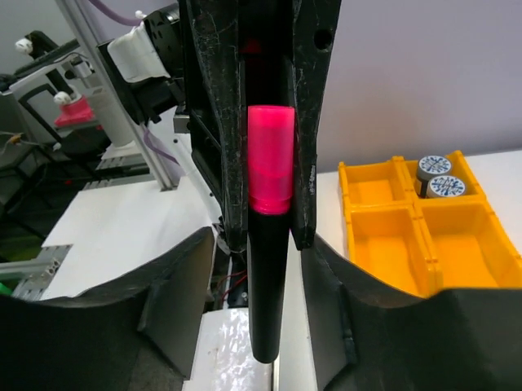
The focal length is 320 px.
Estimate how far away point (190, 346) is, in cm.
10.8
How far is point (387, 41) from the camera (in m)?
0.624
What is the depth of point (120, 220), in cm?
80.8
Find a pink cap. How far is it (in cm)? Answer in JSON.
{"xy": [271, 122], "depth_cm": 10.4}
